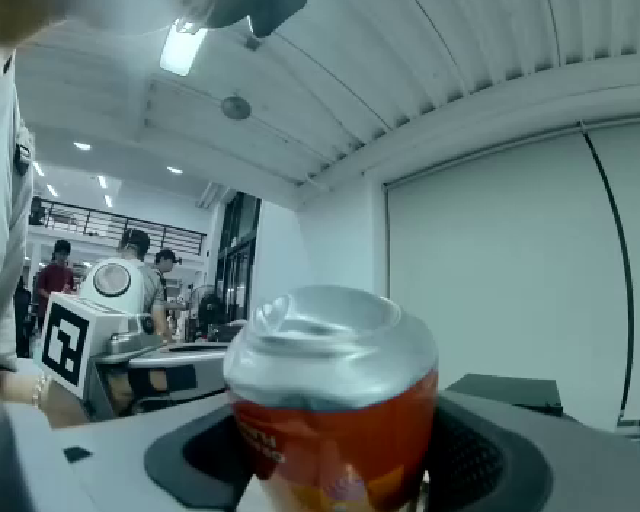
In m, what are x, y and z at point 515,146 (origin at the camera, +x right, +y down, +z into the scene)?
(1.391, -0.857, 1.205)

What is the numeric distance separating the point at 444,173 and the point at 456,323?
1.208 m

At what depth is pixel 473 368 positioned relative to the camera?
1180mm

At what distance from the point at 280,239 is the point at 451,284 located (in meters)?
2.235

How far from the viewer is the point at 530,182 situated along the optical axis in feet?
3.678

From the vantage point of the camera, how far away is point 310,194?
8.482ft

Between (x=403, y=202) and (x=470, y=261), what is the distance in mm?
796

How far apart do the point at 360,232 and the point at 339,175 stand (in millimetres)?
677

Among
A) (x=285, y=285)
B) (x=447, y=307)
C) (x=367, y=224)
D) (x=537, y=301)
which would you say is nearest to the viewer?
(x=537, y=301)

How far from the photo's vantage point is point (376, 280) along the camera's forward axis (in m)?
1.785

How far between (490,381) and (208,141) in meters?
2.785

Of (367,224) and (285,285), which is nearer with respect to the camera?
(367,224)

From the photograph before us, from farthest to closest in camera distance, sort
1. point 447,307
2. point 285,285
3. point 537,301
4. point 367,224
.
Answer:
point 285,285, point 367,224, point 447,307, point 537,301

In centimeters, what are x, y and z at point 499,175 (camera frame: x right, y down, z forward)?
(128.3, -63.2, 129.6)

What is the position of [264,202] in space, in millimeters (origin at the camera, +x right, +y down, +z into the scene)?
(-936, -897, 3664)

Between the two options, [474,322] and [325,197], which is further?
[325,197]

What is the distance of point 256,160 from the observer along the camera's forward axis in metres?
2.312

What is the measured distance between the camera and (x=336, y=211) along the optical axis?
2.271m

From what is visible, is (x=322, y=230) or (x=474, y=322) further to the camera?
(x=322, y=230)

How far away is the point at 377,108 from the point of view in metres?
1.609

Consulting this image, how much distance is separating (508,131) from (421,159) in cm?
70.7

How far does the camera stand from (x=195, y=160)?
200.5cm

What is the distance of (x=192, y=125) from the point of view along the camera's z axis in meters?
1.798
